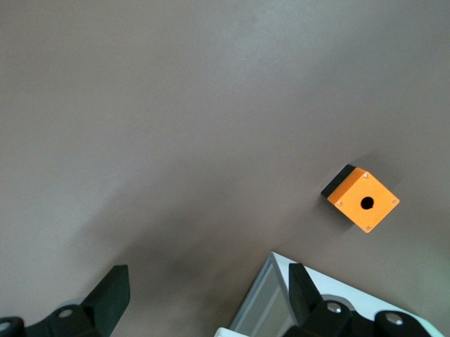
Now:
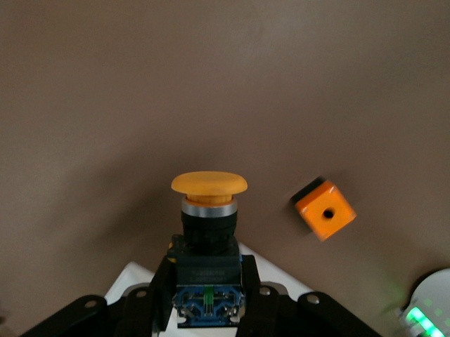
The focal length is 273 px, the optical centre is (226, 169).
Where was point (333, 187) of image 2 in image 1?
[366, 174]
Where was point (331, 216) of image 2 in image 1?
[371, 205]
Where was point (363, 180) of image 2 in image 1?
[398, 159]
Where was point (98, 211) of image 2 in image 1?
[120, 241]
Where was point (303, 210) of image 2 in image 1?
[337, 204]
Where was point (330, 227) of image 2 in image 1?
[372, 217]
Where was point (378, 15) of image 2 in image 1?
out of view
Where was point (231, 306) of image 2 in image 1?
moved
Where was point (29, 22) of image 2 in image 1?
[23, 64]
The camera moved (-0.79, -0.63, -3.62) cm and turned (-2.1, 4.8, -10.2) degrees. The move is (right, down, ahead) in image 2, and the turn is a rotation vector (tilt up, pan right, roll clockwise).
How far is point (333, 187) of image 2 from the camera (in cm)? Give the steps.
In image 1: (366, 174)
Lens distortion: small
With the camera's turn undone = (366, 174) rotated by (2.1, -4.8, 10.2) degrees = (336, 186)
Shift in x = 336 - 333 = 3 px, too small to triangulate
Depth: about 46.7 cm
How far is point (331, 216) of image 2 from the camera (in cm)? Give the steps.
In image 1: (371, 205)
Lens distortion: small
With the camera's turn undone = (371, 205) rotated by (2.1, -4.8, 10.2) degrees = (335, 216)
Shift in x = 335 - 331 = 4 px, too small to triangulate
Depth: about 48.2 cm
